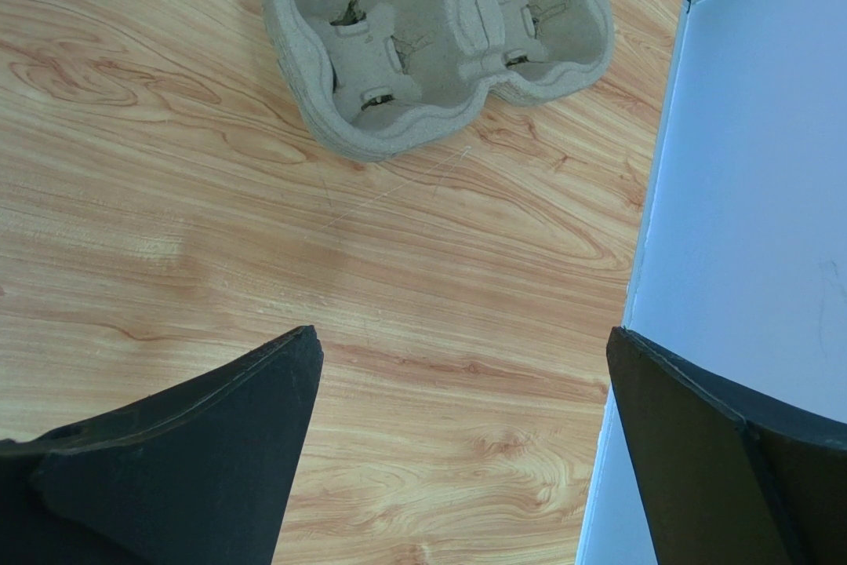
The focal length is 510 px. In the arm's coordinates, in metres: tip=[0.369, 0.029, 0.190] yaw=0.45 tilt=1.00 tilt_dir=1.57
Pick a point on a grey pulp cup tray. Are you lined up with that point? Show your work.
Grey pulp cup tray: pixel (437, 59)
Going straight down, the gripper lands at: (302, 305)
Error right in the image ≈ 0.063 m
Error up in the image ≈ 0.139 m
Image right, in the arm's axes = (cos(yaw), sin(yaw)) = (cos(0.45), sin(0.45)) = (0.900, 0.435)
Image up, in the arm's axes = (-sin(yaw), cos(yaw)) = (-0.435, 0.900)
Move = error right × image right + error up × image up = 0.063 × (0.900, 0.435) + 0.139 × (-0.435, 0.900) = (-0.004, 0.153) m
Goal = tip + move = (0.369, 0.029) + (-0.004, 0.153) = (0.365, 0.182) m
Length of the move = √((-0.004)² + 0.153²) = 0.153 m
Lined up (within 0.02 m)? 0.153 ≥ 0.02, so no
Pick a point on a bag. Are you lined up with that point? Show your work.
Bag: pixel (820, 177)
Going straight down, the gripper lands at: (302, 305)
Error right in the image ≈ 0.376 m
Error up in the image ≈ 0.091 m
Image right, in the arm's axes = (cos(yaw), sin(yaw)) = (cos(0.45), sin(0.45)) = (0.900, 0.435)
Image up, in the arm's axes = (-sin(yaw), cos(yaw)) = (-0.435, 0.900)
Move = error right × image right + error up × image up = 0.376 × (0.900, 0.435) + 0.091 × (-0.435, 0.900) = (0.299, 0.245) m
Goal = tip + move = (0.369, 0.029) + (0.299, 0.245) = (0.668, 0.274) m
Length of the move = √(0.299² + 0.245²) = 0.387 m
Lined up (within 0.02 m)? 0.387 ≥ 0.02, so no
